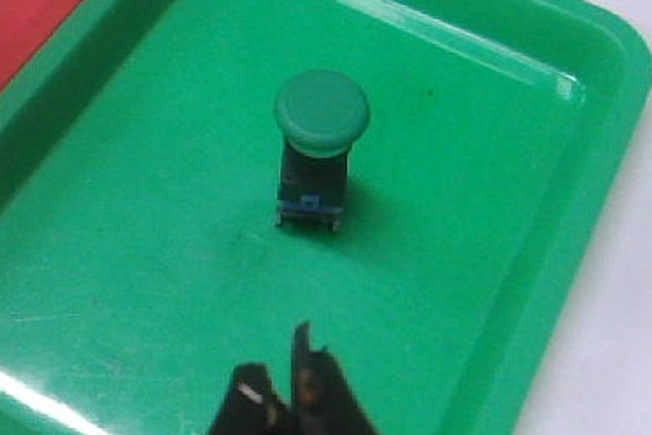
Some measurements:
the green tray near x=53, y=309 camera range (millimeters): 371
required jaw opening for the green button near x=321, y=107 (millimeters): 37
